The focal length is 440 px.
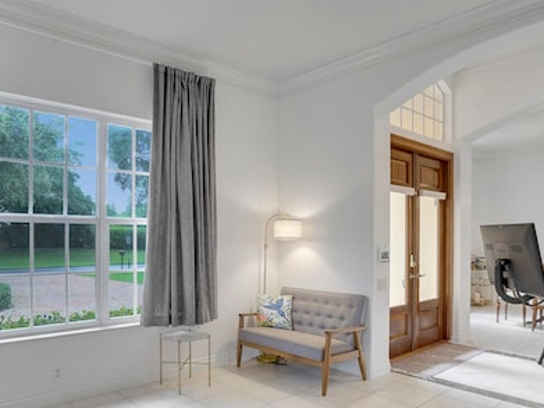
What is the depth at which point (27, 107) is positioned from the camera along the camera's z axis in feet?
11.6

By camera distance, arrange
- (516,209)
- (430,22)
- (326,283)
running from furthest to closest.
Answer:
1. (516,209)
2. (326,283)
3. (430,22)

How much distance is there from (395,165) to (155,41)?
9.39ft

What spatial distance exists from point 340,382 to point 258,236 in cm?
180

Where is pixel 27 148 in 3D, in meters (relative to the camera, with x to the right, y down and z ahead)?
(-2.02, -0.45, 3.51)

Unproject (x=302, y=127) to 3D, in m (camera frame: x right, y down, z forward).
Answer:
(0.33, -0.85, 5.03)

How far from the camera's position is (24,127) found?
11.5 feet

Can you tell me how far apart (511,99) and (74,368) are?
5259 mm

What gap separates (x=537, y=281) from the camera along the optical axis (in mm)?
2176

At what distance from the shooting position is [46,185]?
360cm

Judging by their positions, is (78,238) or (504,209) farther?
(504,209)

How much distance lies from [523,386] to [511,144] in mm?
5278

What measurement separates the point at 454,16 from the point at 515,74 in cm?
179

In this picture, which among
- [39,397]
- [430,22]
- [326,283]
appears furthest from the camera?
[326,283]

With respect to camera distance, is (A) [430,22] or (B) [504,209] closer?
(A) [430,22]

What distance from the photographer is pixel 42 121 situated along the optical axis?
143 inches

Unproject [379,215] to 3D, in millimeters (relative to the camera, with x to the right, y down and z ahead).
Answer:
(1061, 124, 4426)

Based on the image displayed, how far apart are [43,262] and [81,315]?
1.90 feet

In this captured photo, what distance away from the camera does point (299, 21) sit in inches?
149

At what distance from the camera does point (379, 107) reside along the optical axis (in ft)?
14.5

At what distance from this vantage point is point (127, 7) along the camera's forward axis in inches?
137

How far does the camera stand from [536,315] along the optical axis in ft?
22.5

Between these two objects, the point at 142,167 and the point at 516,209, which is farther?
the point at 516,209
